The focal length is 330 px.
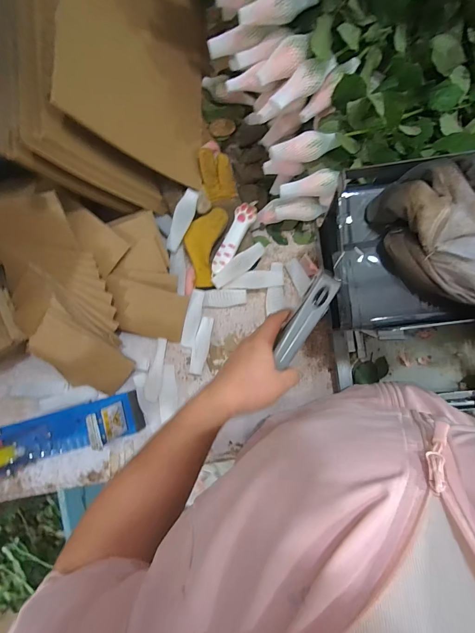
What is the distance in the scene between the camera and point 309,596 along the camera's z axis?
0.14 metres

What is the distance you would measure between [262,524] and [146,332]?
360 millimetres

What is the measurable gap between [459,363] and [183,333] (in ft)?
1.30

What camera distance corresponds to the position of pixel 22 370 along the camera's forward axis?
515mm

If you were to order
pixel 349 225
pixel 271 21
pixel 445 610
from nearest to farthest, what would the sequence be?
pixel 445 610 < pixel 349 225 < pixel 271 21

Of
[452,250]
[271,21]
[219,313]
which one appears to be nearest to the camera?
[452,250]

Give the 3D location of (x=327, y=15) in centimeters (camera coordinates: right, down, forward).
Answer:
(9.5, -31.7, 34.6)

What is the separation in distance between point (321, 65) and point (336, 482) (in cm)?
40.6

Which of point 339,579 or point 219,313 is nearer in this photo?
point 339,579

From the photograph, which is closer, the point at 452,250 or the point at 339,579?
the point at 339,579

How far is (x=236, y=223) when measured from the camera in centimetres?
47.2

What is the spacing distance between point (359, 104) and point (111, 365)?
1.546 feet

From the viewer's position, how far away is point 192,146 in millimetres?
473

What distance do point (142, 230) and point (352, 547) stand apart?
423 mm

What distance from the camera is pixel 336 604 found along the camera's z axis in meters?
0.14

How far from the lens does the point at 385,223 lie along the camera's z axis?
31.2cm

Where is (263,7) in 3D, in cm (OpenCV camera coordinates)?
(2.8, -33.1, 35.1)

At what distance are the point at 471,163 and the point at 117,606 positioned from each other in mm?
411

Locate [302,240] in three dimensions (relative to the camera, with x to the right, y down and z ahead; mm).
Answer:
(98, -114, 495)

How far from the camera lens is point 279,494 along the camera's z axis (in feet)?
0.61

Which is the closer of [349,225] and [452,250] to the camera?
[452,250]

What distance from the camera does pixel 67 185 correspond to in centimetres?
39.2

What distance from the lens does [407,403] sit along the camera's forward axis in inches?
14.57
